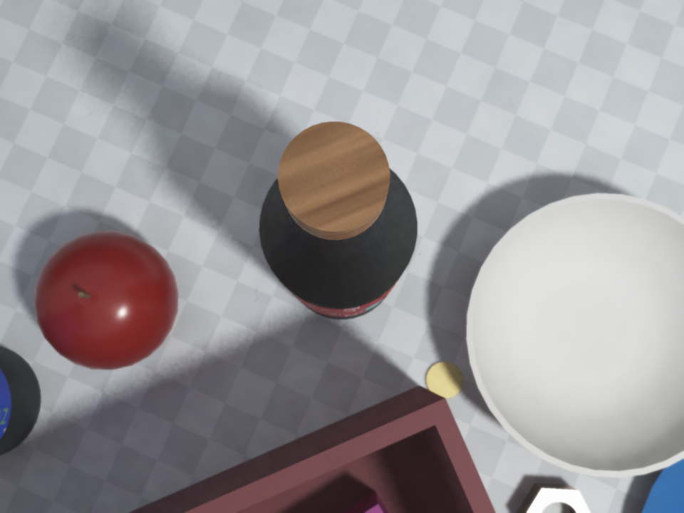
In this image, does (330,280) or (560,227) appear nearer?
(330,280)

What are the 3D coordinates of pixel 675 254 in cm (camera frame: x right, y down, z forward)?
(17.1, -0.1, 42.8)

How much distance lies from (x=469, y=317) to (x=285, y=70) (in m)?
0.17

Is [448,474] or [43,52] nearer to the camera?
[448,474]

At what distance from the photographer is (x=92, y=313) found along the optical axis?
0.39m

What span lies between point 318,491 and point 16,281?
0.649ft

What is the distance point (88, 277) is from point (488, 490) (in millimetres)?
231

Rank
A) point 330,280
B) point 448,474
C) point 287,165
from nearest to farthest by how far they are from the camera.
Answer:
point 287,165 → point 330,280 → point 448,474

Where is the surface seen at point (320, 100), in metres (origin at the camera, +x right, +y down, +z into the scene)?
(-0.012, -0.086, 0.463)

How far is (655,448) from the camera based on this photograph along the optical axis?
0.41m

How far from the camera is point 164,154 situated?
46.1cm

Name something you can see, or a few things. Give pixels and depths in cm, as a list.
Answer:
- coin (444, 379): 44.4 cm
- bowl (586, 334): 44.4 cm

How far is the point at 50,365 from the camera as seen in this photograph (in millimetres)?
448

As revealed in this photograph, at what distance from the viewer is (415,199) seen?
45.7cm

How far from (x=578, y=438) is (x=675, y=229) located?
115mm

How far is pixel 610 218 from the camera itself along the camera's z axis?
42.8cm

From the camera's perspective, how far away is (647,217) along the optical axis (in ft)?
1.38

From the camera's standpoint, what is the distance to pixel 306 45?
18.38 inches
